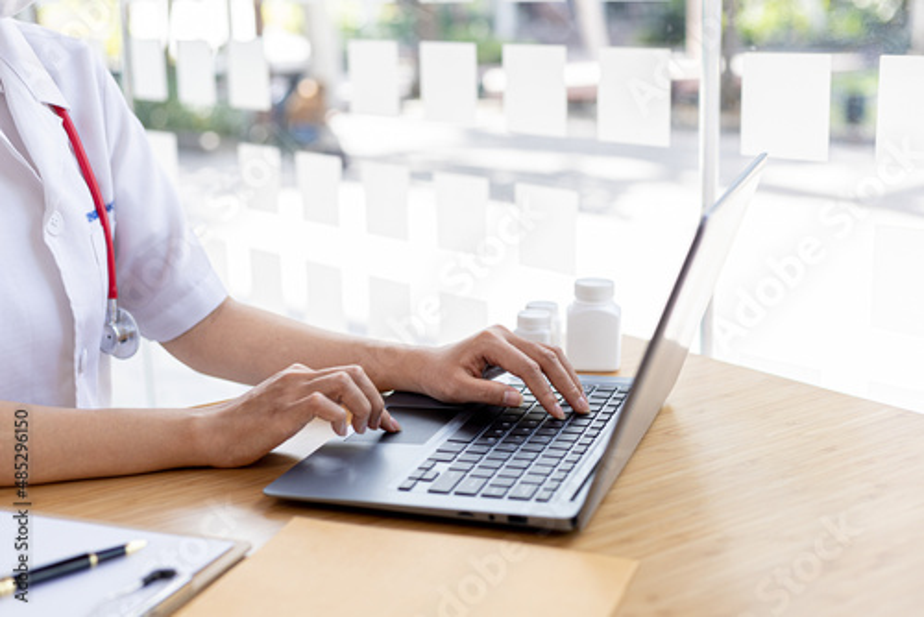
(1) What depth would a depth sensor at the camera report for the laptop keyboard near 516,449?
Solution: About 122 cm from the camera.
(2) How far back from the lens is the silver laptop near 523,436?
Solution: Maybe 125 cm.
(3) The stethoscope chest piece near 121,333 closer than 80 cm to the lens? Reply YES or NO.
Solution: NO.
